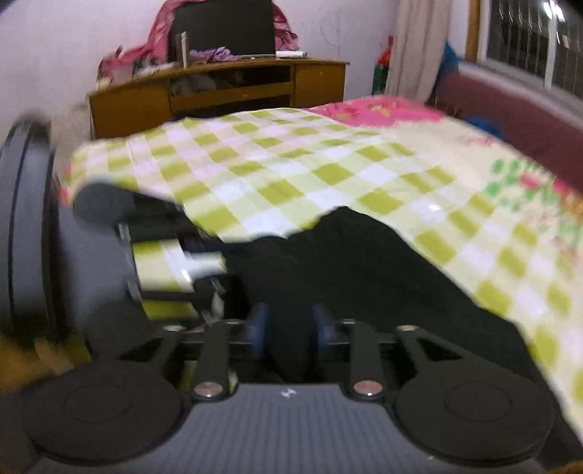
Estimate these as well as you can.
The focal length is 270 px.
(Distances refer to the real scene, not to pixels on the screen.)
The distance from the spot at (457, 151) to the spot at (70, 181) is 964 millimeters.
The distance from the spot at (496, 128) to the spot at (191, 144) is 1977 millimeters.
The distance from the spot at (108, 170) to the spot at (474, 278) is 674 millimeters.
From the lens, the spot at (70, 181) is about 450 millimeters away.
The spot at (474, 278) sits 279 millimeters from the camera.
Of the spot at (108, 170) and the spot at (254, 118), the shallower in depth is the spot at (108, 170).
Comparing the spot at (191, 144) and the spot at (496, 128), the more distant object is the spot at (496, 128).
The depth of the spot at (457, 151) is 606 millimeters.
